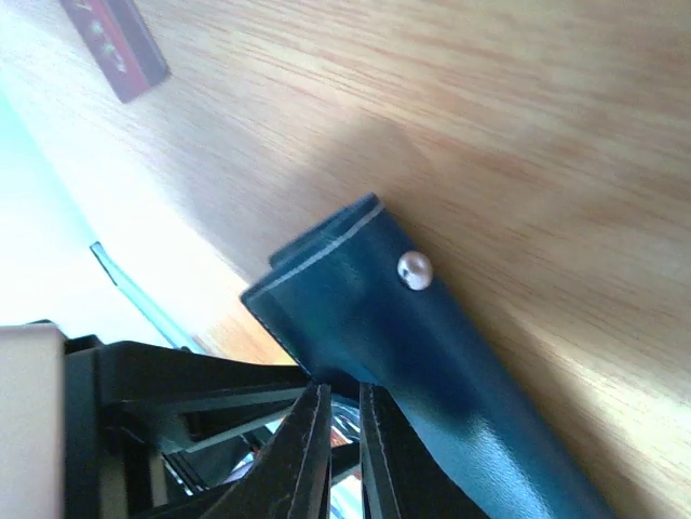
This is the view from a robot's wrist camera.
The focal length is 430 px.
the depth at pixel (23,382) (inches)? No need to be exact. Pixel (23,382) sits about 3 inches away.
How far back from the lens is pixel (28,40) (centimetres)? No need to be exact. 20 centimetres or so.
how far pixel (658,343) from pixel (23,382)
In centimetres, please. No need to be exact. I get 10 centimetres.
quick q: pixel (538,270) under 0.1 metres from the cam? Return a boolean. True
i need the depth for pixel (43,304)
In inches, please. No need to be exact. Approximately 22 inches.
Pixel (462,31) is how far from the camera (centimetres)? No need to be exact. 6 centimetres.
